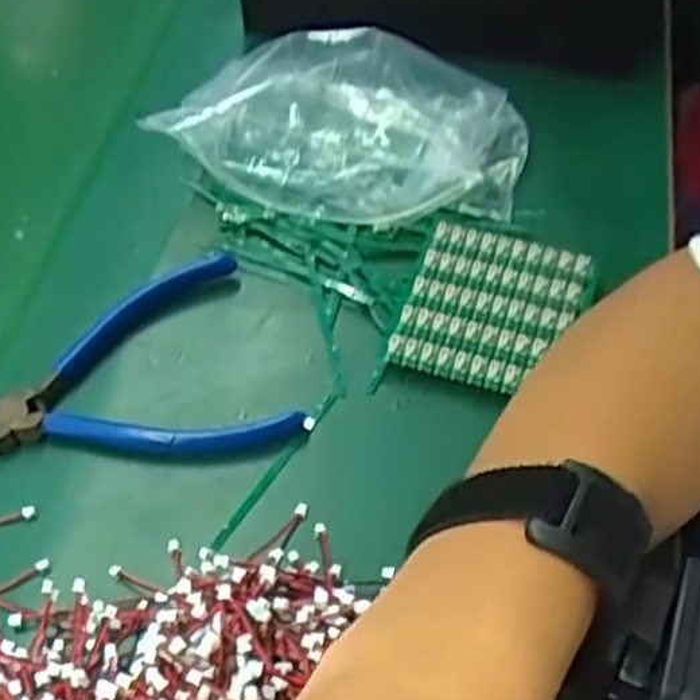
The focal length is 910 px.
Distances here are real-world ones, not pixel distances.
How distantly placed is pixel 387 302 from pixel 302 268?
46 millimetres

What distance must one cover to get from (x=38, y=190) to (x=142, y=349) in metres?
0.496

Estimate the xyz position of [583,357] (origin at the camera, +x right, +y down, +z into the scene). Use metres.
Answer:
(0.081, 0.003, 0.316)

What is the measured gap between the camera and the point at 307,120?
497 millimetres

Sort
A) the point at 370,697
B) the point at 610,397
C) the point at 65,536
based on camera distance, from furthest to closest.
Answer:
the point at 65,536 → the point at 610,397 → the point at 370,697

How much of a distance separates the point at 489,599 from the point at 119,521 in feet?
0.646

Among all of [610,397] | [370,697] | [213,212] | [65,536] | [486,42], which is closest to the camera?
[370,697]

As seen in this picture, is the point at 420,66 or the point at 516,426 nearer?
the point at 516,426

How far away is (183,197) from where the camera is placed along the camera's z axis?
0.505 metres

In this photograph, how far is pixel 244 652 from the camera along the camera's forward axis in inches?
11.29

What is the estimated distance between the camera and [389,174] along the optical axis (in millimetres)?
462

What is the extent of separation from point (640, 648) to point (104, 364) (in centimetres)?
26.9

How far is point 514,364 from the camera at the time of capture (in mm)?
399

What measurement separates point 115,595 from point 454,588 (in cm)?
17.0

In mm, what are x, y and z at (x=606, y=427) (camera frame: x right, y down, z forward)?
(90, 27, 319)

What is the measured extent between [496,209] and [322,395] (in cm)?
14.0

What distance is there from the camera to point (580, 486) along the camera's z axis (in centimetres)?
24.4

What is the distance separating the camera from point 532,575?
0.725 feet

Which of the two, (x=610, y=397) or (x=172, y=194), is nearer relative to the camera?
(x=610, y=397)

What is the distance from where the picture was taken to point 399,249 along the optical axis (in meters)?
0.457

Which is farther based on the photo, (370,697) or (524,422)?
(524,422)

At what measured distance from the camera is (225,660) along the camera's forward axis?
29.5 centimetres

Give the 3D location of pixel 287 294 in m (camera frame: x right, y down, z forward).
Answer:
(-0.030, -0.027, 0.444)
